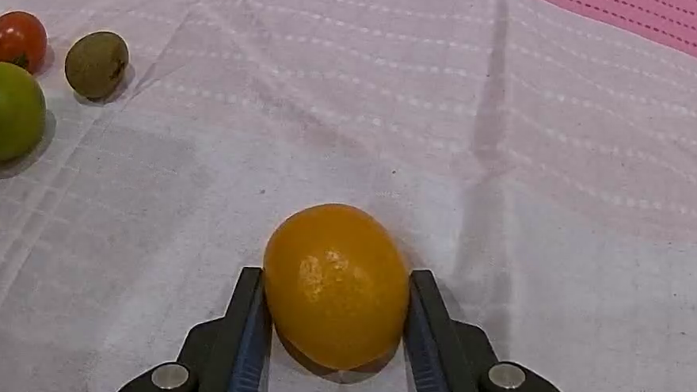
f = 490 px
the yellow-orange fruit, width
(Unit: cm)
3.2
